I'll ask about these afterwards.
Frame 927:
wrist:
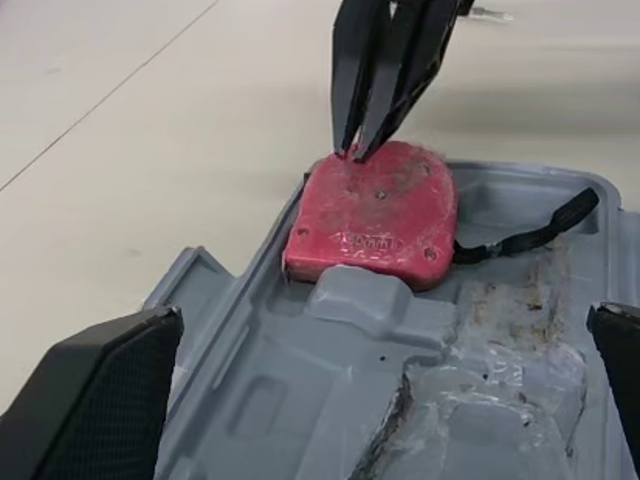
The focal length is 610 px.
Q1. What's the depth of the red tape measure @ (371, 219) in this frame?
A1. around 22.9 cm

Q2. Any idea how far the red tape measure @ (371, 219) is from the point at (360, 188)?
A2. around 1.6 cm

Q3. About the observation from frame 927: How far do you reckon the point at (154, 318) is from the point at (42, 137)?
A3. around 36.1 cm

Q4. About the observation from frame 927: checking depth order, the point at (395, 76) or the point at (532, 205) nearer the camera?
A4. the point at (395, 76)

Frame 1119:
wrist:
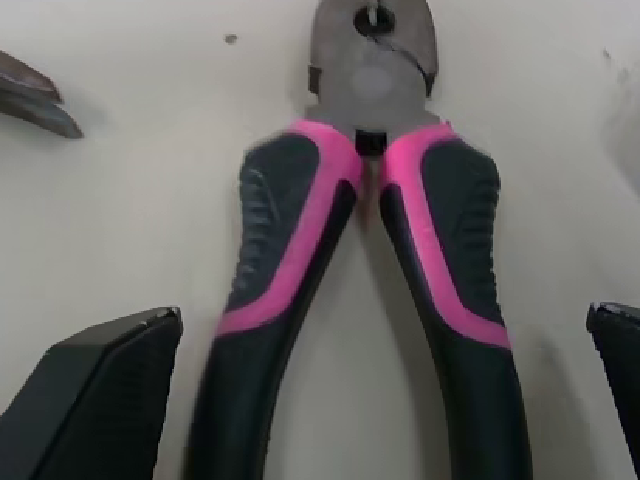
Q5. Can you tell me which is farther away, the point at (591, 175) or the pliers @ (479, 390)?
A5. the point at (591, 175)

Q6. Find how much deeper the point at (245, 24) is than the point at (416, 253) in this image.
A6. around 4.4 cm

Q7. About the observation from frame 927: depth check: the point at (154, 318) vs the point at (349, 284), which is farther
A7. the point at (349, 284)

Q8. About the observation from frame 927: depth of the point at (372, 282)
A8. around 20.9 cm

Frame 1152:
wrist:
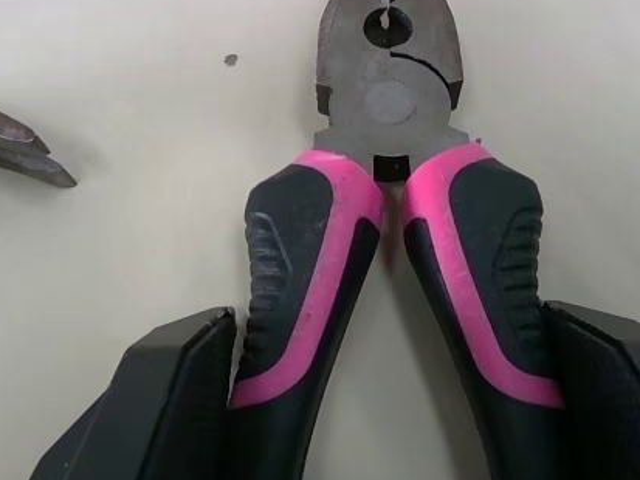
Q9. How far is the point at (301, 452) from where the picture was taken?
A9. around 8.4 cm

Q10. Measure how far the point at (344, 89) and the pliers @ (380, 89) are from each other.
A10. around 0.7 cm

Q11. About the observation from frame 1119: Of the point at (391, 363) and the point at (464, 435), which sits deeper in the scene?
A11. the point at (391, 363)

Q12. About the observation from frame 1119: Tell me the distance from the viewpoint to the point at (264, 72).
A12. around 14.1 cm

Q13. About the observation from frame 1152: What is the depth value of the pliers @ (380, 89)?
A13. around 11.4 cm

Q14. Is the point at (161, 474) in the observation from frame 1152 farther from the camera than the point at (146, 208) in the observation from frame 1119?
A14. no

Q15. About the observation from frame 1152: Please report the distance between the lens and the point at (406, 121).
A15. around 11.0 cm

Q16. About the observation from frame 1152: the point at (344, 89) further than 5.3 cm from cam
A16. yes

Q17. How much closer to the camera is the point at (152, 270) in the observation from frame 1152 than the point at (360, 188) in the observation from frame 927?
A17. 12.2 cm

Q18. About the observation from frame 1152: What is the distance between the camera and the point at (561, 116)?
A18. around 12.7 cm

